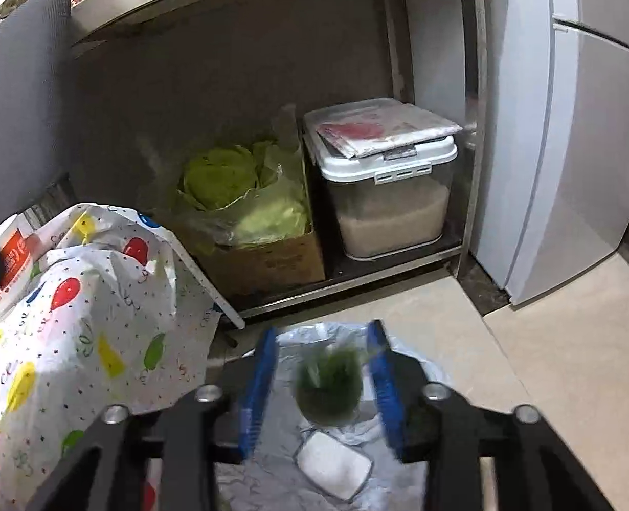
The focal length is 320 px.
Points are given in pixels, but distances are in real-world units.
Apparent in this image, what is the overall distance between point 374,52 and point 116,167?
30.76 inches

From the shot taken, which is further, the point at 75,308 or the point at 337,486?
the point at 337,486

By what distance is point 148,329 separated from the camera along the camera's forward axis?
1.060 ft

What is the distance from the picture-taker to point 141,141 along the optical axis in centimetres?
72.8

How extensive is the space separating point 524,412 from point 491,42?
60.6 centimetres

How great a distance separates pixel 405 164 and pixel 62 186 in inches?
20.22

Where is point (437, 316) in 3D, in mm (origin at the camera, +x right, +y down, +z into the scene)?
(275, 136, 658)

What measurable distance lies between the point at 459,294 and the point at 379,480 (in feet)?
1.699

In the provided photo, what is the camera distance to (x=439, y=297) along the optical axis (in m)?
0.694

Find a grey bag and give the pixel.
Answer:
(320, 501)

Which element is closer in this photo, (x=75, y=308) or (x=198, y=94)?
(x=75, y=308)

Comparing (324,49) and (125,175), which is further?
(125,175)

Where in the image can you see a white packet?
(332,465)

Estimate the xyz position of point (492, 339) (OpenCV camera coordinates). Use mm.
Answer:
(381, 180, 584)

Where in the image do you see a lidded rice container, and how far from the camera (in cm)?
(386, 183), 54.9 cm

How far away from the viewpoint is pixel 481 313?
0.641m

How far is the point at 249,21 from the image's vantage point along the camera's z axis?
598 mm

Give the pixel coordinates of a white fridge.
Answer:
[576, 117]

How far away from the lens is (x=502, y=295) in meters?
0.658

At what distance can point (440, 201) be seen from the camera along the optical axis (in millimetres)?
597

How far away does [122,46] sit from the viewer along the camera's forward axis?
21.65 inches
